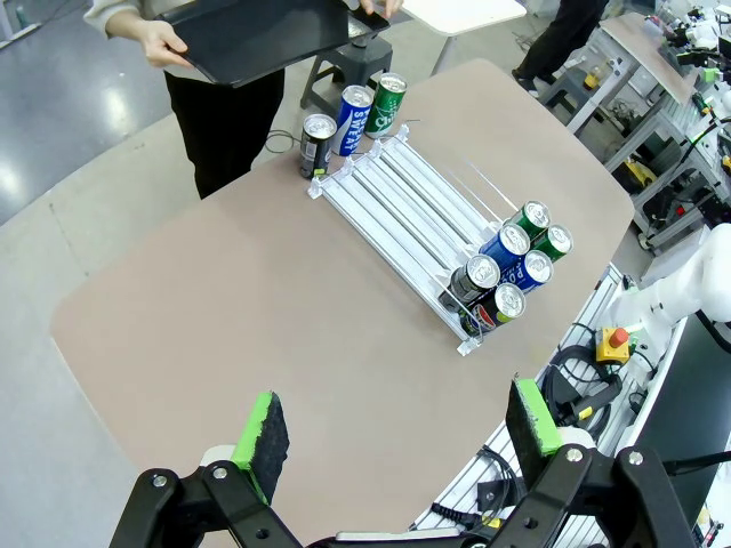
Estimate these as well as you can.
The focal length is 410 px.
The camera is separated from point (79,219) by 143.8 centimetres.
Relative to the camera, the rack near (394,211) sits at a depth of 71.6 centimetres.
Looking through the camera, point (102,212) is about 147.6 centimetres away.
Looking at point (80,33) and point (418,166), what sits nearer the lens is point (418,166).
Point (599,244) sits 82.9 centimetres from the camera.
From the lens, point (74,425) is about 115.7 centimetres away.
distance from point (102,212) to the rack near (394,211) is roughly 138.6 centimetres
